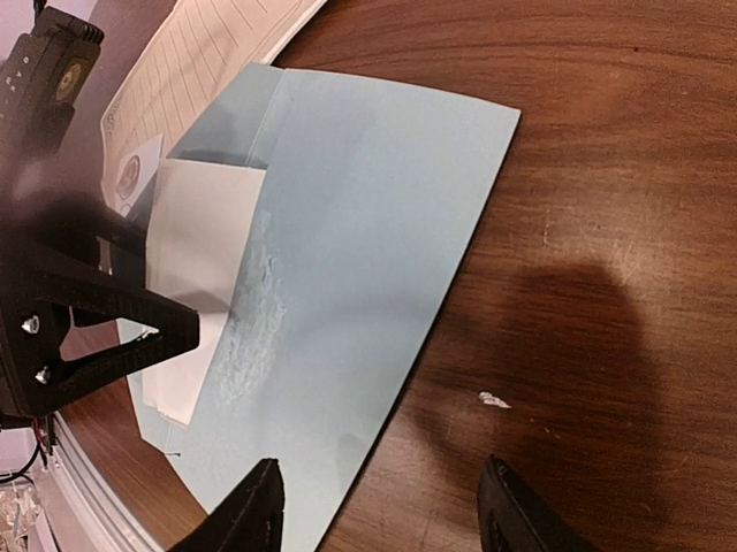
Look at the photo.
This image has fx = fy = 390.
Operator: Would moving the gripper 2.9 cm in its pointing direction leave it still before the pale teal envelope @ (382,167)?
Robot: yes
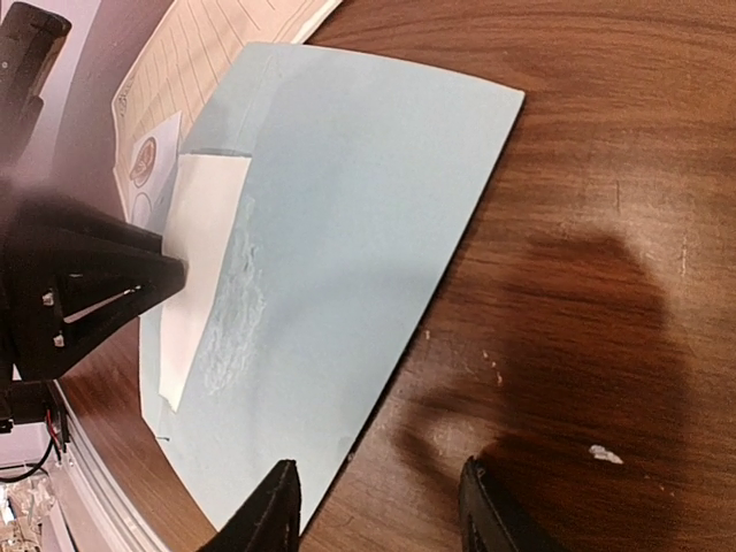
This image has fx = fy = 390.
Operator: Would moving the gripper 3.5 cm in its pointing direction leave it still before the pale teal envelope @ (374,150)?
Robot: yes
